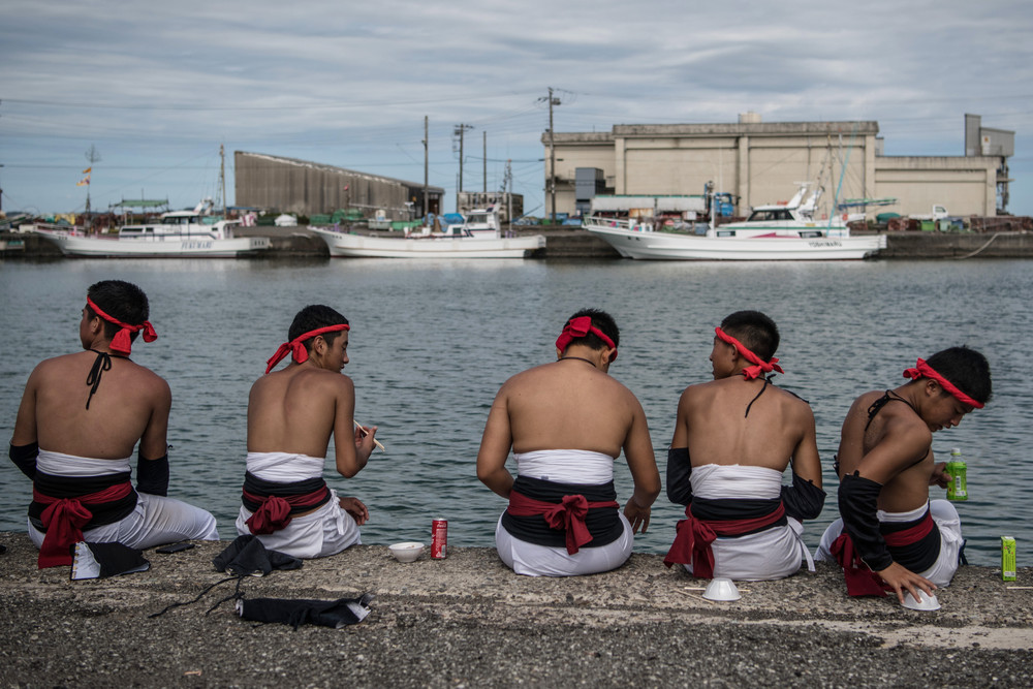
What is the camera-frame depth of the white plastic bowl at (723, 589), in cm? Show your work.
Opposite edges: (702, 596), (740, 596)
True size across the line of sight ≈ 16.1 cm
Size in pixels = 740 - 702 = 38 px
Focal length ≈ 1040 px
Depth = focal length × true size / size in pixels = 1040 × 16.1 / 38 = 440.6 cm
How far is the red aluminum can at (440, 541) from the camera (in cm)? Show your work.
Opposite edges: (440, 518), (438, 559)
True size across the line of sight ≈ 20.1 cm
Size in pixels = √((440 - 438)² + (559 - 518)²) = 41 px
Depth = focal length × true size / size in pixels = 1040 × 20.1 / 41 = 509.9 cm
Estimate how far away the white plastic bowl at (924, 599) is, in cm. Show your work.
Opposite edges: (901, 604), (940, 606)
True size across the line of sight ≈ 15.6 cm
Size in pixels = √((940 - 901)² + (606 - 604)²) = 39 px
Depth = focal length × true size / size in pixels = 1040 × 15.6 / 39 = 416.0 cm
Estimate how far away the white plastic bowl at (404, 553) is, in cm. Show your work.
Opposite edges: (388, 549), (424, 545)
True size across the line of sight ≈ 16.6 cm
Size in pixels = √((424 - 388)² + (549 - 545)²) = 36 px
Depth = focal length × true size / size in pixels = 1040 × 16.6 / 36 = 479.6 cm
